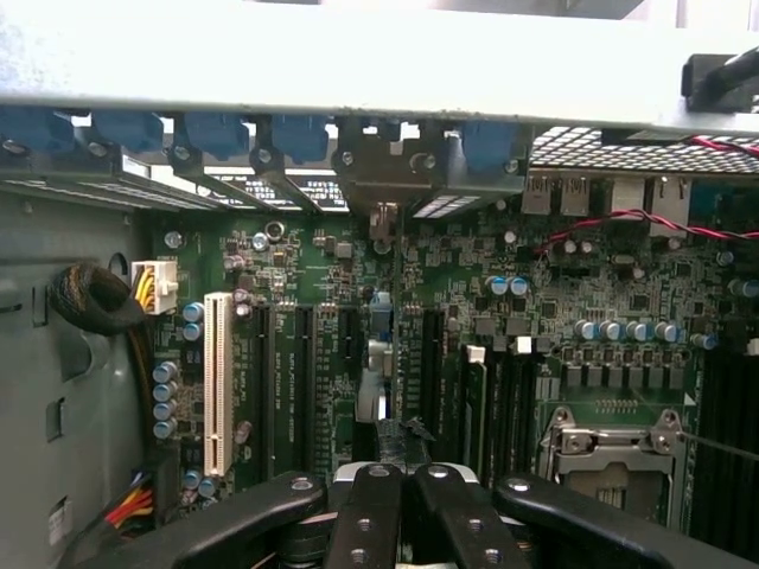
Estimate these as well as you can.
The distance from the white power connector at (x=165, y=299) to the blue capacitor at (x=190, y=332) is 2 centimetres.
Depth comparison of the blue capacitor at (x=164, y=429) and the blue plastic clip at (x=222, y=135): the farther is the blue capacitor.
